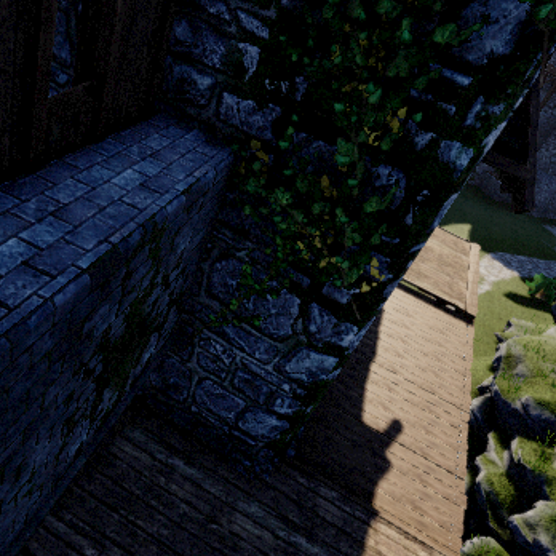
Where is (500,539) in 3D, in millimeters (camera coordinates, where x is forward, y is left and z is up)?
(14153, -5963, -7156)

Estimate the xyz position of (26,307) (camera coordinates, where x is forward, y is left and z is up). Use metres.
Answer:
(2.47, 1.30, -0.15)

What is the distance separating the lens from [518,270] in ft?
116

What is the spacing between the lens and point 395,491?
26.4 ft

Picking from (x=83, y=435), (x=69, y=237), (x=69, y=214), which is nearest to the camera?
(x=69, y=237)

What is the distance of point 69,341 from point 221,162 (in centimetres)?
266

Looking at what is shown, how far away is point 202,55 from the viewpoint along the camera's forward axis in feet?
17.3

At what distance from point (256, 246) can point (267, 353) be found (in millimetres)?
1412

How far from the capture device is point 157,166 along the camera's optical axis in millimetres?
4444

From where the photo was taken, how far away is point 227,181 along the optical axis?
18.2ft

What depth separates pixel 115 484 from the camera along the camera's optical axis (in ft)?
19.7

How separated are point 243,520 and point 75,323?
451cm

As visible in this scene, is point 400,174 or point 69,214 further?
point 400,174

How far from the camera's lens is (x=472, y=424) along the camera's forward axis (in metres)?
19.0

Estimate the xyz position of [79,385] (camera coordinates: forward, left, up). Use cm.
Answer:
(360, 150, -81)

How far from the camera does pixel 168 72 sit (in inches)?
215

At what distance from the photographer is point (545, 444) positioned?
15940mm

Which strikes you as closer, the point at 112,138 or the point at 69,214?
the point at 69,214

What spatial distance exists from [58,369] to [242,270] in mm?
3255

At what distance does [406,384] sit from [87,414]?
7703 mm

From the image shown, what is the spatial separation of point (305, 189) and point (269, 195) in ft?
1.26

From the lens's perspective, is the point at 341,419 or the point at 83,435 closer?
the point at 83,435

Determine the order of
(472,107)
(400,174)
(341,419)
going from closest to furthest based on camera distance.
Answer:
(472,107)
(400,174)
(341,419)
